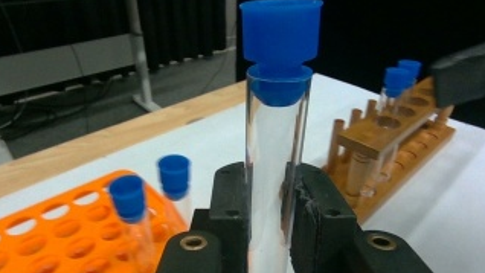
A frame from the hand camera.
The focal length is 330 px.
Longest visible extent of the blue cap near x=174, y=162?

2.2 centimetres

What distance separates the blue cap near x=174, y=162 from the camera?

16.5 centimetres

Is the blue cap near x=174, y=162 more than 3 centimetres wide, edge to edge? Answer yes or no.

no

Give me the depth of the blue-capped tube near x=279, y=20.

5.5 centimetres

